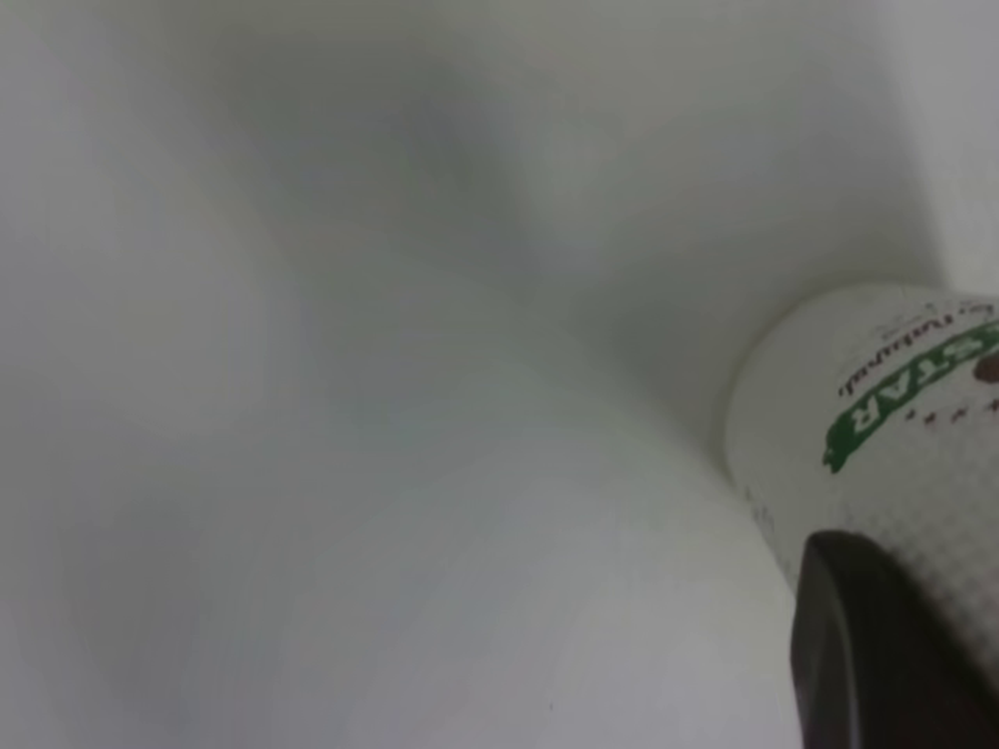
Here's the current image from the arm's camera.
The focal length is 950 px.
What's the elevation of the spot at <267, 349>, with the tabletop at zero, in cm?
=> roughly 0.0cm
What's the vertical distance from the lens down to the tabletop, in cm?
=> roughly 21.0cm
